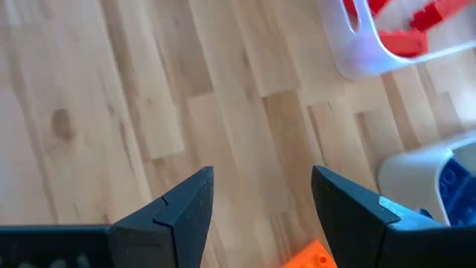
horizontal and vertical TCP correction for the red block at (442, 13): 18.7 centimetres right, 8.5 centimetres up.
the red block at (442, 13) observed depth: 23.7 centimetres.
